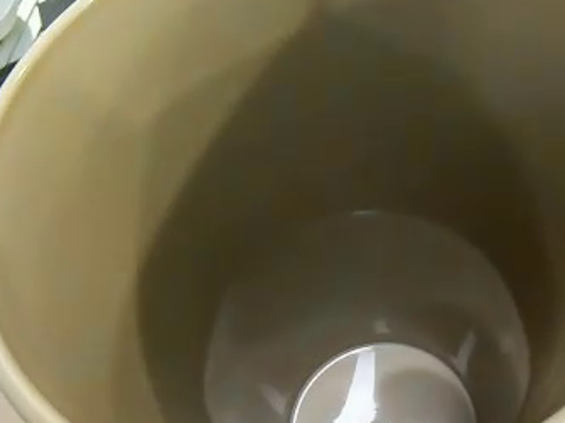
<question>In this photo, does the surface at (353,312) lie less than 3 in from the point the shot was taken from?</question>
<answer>No</answer>
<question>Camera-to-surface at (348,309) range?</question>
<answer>It's roughly 7 in from the lens.</answer>
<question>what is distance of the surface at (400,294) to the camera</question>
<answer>Estimated at 7 in.</answer>
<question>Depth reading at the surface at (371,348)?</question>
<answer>I'd say 7 in.</answer>
